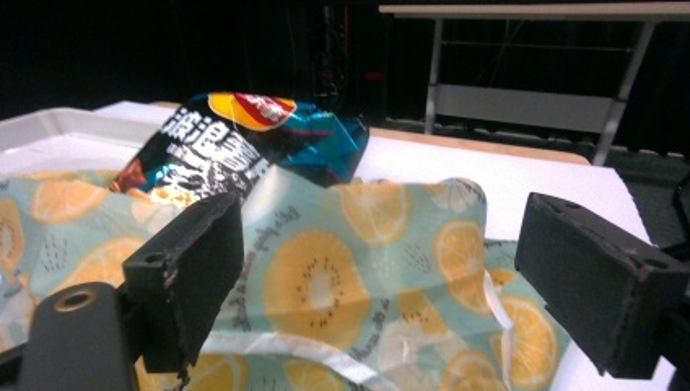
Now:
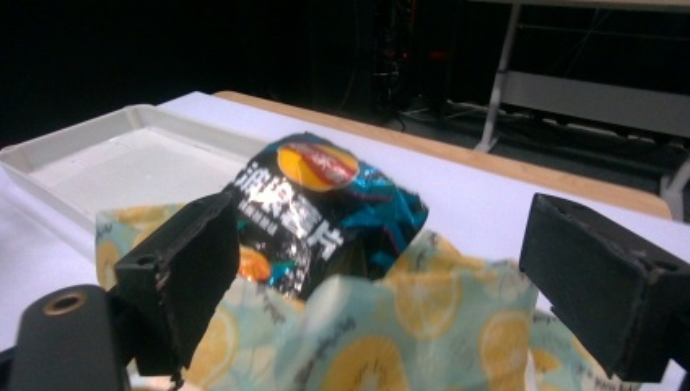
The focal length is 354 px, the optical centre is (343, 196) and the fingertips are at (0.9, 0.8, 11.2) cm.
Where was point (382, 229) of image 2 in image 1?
[326, 169]
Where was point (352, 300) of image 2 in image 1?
[292, 191]
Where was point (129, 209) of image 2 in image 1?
[34, 173]
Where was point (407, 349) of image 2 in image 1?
[360, 253]
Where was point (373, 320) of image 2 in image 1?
[318, 212]
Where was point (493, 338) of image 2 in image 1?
[448, 244]
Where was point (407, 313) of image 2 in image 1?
[357, 220]
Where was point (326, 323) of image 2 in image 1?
[265, 213]
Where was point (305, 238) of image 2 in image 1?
[242, 171]
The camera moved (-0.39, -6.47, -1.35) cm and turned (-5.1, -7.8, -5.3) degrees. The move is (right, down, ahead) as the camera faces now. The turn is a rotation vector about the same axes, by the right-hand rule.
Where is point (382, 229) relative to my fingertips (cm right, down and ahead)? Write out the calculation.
In image 1: (326, 169)
Lens distortion: small
With the camera's turn undone = (326, 169) rotated by (5.1, 7.8, 5.3) degrees = (378, 138)
Disparity in y = 138 - 229 = -91 px
Pixels from centre = 138 - 196 = -58 px
Depth = (focal length * move down - pixels from centre * move ahead) / disparity = (354 * (-6.47) - (-58) * (-1.35)) / (-91) = (-2290.38 - 78.3) / (-91) = -2368.68 / (-91) = 26.0 cm
Right of the camera = (x - centre x) * depth / focal length = (382 - 343) * 26.0 / 354 = 2.9 cm
Down from the camera = (y - centre y) * depth / focal length = (229 - 196) * 26.0 / 354 = 2.4 cm
Offset = (right, down, depth) - fingertips = (2.9, 2.4, 26.0) - (0.9, 0.8, 11.2) = (2.0, 1.6, 14.8) cm
Would closing now pinch that exact spot? no
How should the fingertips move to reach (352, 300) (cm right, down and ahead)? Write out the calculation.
In image 1: (292, 191)
Lens distortion: small
With the camera's turn undone = (292, 191) rotated by (5.1, 7.8, 5.3) degrees = (342, 157)
Disparity in y = 157 - 300 = -143 px
Pixels from centre = 157 - 196 = -39 px
Depth = (focal length * move down - pixels from centre * move ahead) / disparity = (354 * (-6.47) - (-39) * (-1.35)) / (-143) = (-2290.38 - 52.65) / (-143) = -2343.03 / (-143) = 16.4 cm
Right of the camera = (x - centre x) * depth / focal length = (352 - 343) * 16.4 / 354 = 0.4 cm
Down from the camera = (y - centre y) * depth / focal length = (300 - 196) * 16.4 / 354 = 4.8 cm
Offset = (right, down, depth) - fingertips = (0.4, 4.8, 16.4) - (0.9, 0.8, 11.2) = (-0.5, 4.0, 5.2) cm
Would closing now pinch that exact spot? no
